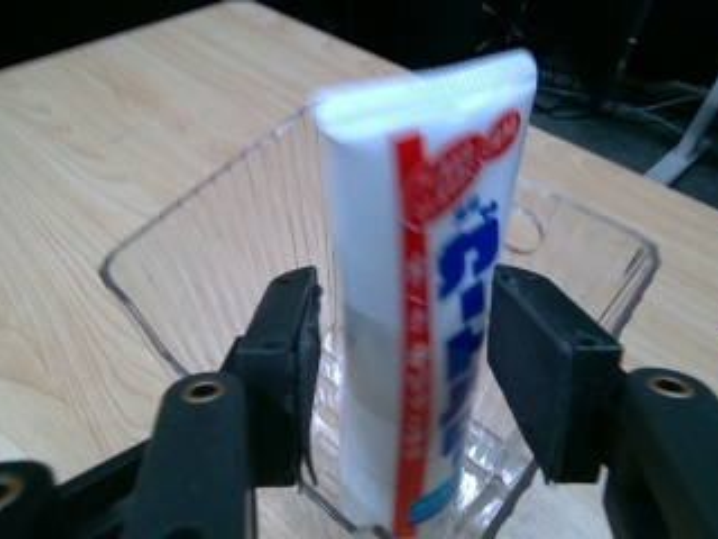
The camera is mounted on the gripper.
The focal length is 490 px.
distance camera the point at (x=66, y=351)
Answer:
about 229 mm
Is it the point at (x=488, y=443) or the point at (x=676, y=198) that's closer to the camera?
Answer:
the point at (x=488, y=443)
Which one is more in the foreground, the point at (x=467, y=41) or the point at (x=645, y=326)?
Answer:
the point at (x=645, y=326)
